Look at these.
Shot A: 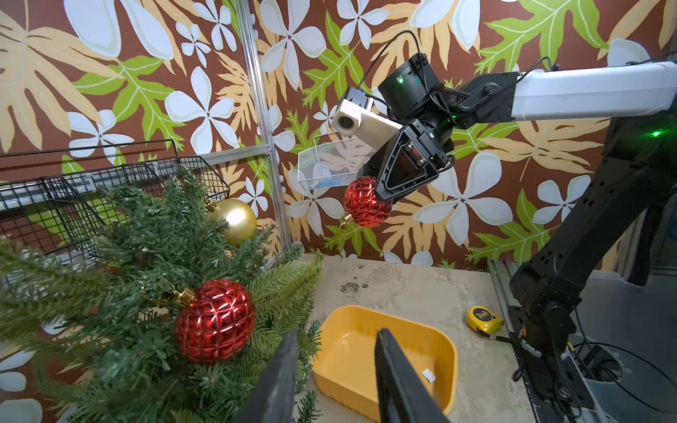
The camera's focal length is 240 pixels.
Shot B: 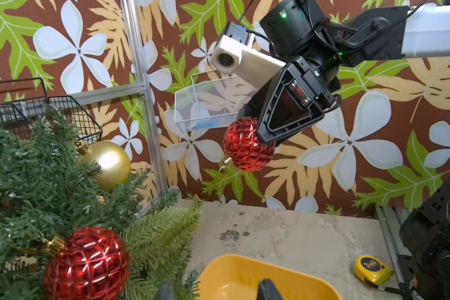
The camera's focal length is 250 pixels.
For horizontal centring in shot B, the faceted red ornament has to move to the right.
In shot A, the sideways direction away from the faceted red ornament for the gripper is right.
